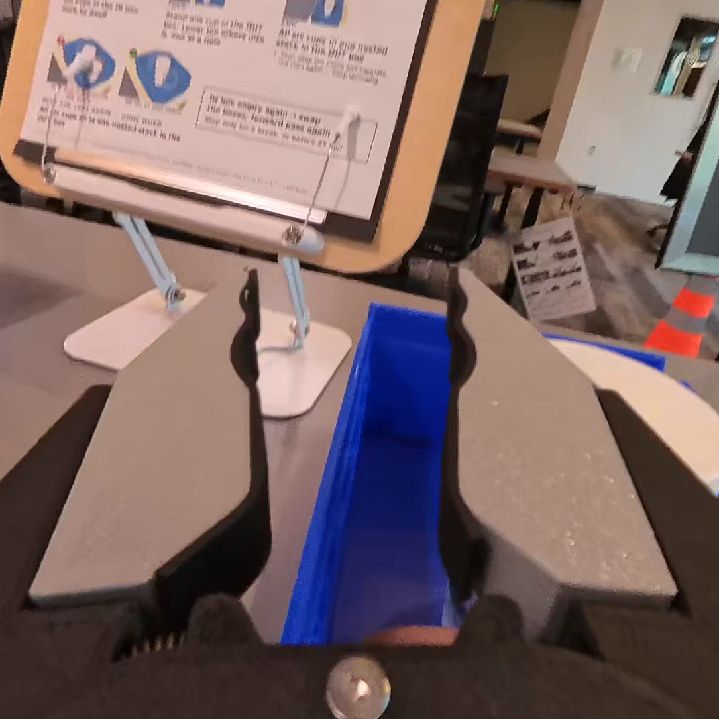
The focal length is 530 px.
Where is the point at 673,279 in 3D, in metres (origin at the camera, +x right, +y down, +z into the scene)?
(2.149, -0.567, 3.652)

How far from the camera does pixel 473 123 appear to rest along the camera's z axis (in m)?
1.740

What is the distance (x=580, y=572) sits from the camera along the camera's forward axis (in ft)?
0.217

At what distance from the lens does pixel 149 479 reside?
2.99 inches

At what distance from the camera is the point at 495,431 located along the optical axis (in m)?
0.084

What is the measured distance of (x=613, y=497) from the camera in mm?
75

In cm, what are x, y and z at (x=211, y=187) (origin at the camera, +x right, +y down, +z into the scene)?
(-10.3, -12.0, 36.1)

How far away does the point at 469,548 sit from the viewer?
0.073m

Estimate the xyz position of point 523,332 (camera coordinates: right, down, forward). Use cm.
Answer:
(3.3, -0.6, 10.7)

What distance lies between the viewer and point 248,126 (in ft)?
1.162

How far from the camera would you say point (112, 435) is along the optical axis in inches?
3.24

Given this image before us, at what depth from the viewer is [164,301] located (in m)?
0.547
